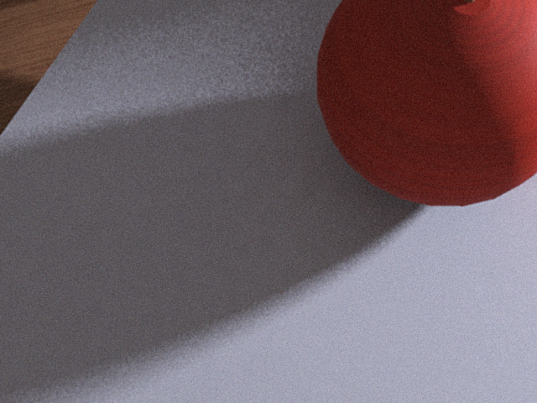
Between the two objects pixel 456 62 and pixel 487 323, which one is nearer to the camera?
pixel 456 62

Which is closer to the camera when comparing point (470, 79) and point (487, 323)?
point (470, 79)

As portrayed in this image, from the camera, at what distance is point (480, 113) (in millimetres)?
203

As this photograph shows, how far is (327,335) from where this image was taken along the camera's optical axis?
0.765 feet

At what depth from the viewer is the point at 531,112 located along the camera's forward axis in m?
0.206

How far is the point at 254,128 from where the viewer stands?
0.262m

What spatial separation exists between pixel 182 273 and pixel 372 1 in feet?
0.282

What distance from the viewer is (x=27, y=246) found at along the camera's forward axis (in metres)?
0.245

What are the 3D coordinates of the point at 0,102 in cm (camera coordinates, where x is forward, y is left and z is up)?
(103.4, 30.5, 11.2)

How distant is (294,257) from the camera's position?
0.799ft

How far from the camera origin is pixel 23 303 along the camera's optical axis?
0.237 meters

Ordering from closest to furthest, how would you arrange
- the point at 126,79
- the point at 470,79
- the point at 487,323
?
the point at 470,79 → the point at 487,323 → the point at 126,79

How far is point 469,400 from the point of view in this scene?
0.739 ft

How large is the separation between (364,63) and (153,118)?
3.06 inches

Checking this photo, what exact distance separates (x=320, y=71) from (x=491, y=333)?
80 millimetres

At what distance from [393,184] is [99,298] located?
0.269 ft

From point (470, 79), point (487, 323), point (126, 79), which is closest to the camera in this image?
point (470, 79)

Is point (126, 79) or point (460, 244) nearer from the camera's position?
point (460, 244)

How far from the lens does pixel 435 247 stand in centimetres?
24.5

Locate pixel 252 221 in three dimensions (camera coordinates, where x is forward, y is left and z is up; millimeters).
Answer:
(248, 4, -5)

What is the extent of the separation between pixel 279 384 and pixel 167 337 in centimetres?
3.1

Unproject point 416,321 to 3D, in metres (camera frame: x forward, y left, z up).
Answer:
(0.235, -0.038, -0.031)

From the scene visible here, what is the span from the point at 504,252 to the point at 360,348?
0.048 m
